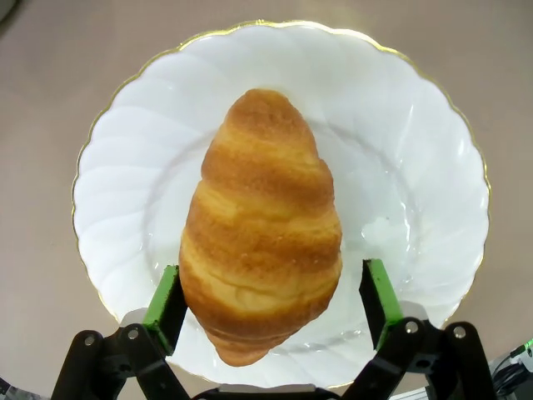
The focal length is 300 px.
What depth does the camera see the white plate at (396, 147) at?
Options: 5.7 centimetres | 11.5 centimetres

11.5 centimetres

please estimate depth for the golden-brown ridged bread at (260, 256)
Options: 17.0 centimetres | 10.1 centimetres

10.1 centimetres

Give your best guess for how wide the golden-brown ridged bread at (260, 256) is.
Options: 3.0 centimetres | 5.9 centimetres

5.9 centimetres

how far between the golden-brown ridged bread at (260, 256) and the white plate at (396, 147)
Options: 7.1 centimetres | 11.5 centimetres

7.1 centimetres

